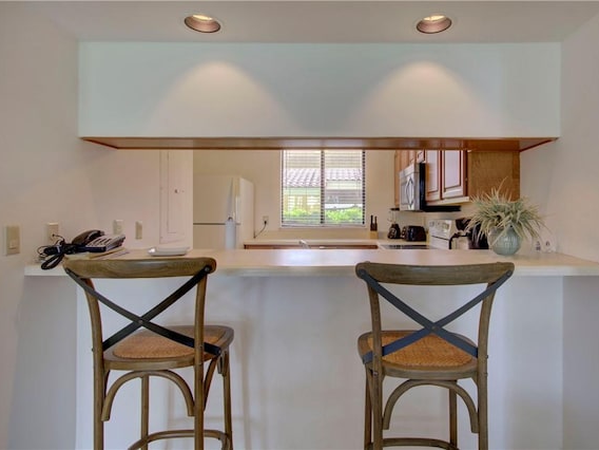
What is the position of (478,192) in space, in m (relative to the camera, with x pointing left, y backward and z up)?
(-1.11, -1.99, 0.20)

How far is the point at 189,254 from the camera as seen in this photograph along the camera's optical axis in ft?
5.38

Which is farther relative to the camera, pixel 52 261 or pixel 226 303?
pixel 226 303

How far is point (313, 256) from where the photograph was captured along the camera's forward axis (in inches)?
62.4

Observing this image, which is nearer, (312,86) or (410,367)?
(410,367)

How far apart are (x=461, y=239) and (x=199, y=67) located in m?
2.22

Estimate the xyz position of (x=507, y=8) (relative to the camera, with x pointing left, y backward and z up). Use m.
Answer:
(-0.85, -1.30, 0.87)

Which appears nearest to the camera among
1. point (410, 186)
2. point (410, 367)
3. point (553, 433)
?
point (410, 367)

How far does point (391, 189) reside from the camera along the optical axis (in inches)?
187

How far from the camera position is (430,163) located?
2994mm

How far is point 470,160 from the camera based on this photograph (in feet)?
6.60

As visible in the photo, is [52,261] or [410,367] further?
[52,261]

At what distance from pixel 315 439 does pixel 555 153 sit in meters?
1.85

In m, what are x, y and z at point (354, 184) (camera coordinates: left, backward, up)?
(-0.83, -4.86, 0.61)

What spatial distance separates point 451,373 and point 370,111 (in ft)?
3.91

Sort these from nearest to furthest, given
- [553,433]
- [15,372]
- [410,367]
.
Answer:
1. [410,367]
2. [15,372]
3. [553,433]

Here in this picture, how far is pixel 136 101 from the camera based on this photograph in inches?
64.6

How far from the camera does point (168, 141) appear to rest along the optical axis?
5.63 ft

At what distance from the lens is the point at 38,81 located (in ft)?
4.61

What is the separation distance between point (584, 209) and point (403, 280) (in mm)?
1113

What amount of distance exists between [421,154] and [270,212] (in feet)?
7.79

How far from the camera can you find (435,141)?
1673mm

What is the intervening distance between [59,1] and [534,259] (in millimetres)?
2253
